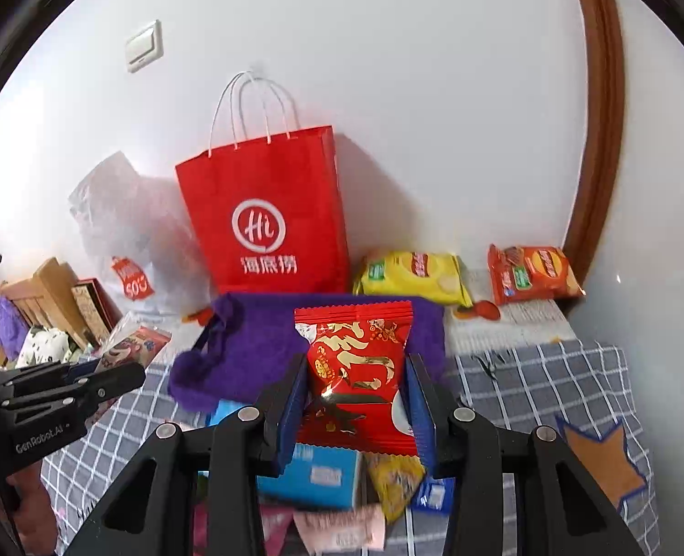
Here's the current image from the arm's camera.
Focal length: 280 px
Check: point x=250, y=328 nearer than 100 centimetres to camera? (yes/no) yes
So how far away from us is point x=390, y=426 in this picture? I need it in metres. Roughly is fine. 0.10 metres
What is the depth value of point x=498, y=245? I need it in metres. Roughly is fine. 0.48 metres
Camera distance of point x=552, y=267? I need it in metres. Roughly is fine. 0.41 metres
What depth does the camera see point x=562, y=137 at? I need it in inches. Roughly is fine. 13 inches
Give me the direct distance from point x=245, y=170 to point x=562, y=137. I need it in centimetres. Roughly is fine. 52 centimetres
